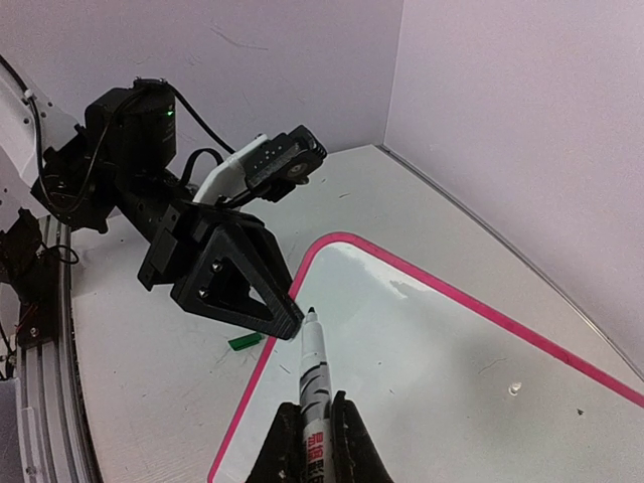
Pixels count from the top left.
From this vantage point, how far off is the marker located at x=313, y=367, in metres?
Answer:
0.106m
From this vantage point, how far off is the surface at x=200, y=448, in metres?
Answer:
0.315m
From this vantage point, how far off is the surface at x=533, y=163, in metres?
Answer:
0.511m
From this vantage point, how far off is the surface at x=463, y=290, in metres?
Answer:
0.493m
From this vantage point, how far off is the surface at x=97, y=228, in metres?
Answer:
0.267m
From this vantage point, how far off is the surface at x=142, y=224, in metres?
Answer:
0.242m
